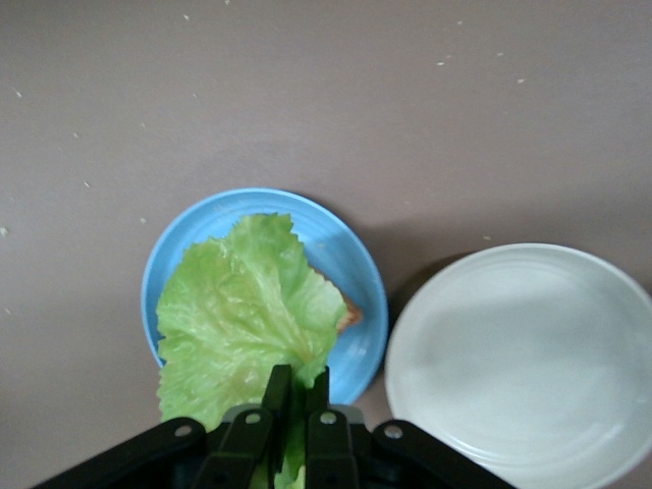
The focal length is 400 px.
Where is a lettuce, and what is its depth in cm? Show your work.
Location: (246, 308)
Opposite edges: (159, 352), (327, 280)
Size in the image = √((327 - 159)² + (352 - 280)²) = 183 px
Real size ≈ 8.2 cm
Depth = focal length × real size / size in the image = 400 × 8.2 / 183 = 17.9 cm
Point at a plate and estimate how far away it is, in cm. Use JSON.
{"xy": [520, 354], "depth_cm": 30.4}
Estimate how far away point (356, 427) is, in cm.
12.1
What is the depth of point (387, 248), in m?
0.314
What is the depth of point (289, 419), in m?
0.138
